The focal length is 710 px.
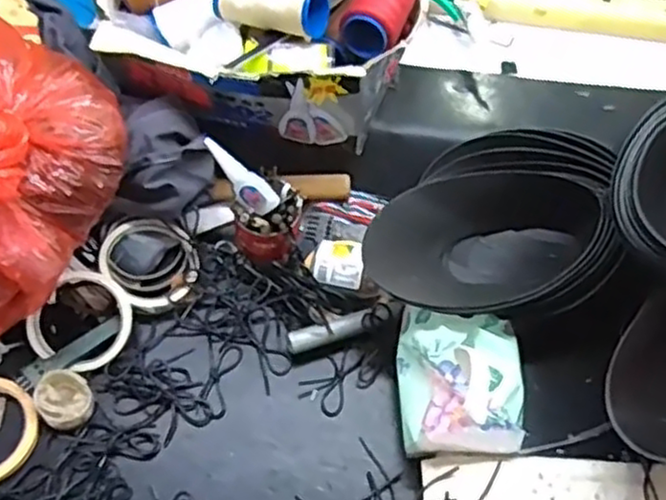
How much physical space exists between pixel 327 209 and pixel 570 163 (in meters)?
0.25

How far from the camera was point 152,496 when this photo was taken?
23.74 inches

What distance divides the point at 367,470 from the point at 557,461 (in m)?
0.17

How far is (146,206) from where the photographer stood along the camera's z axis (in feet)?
2.23

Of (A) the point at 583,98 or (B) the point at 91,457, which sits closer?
(B) the point at 91,457

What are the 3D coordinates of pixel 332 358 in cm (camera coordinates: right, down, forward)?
(0.0, 10.3, 67.8)

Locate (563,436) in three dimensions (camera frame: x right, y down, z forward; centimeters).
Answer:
(21.3, 17.2, 65.5)

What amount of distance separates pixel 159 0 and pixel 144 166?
158 mm

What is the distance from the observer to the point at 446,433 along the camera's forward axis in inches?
22.84

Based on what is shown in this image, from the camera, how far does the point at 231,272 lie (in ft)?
2.33

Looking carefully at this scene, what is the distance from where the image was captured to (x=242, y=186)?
0.66 m

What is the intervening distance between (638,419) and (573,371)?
0.10 meters

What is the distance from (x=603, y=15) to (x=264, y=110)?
434 mm

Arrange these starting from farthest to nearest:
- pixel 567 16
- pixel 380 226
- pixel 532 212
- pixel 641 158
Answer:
1. pixel 567 16
2. pixel 532 212
3. pixel 380 226
4. pixel 641 158

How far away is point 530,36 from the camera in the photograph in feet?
2.66

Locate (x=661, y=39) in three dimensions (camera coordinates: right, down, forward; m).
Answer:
(0.379, -0.242, 0.816)

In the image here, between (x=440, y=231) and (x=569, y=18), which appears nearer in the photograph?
(x=440, y=231)

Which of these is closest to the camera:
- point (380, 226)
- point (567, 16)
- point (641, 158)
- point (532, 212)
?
point (641, 158)

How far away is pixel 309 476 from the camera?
0.62 m

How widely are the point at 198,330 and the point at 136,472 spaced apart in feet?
0.46

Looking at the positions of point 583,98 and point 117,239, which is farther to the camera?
point 583,98

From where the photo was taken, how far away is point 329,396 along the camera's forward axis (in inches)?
26.04

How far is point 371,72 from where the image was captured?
64.7 cm
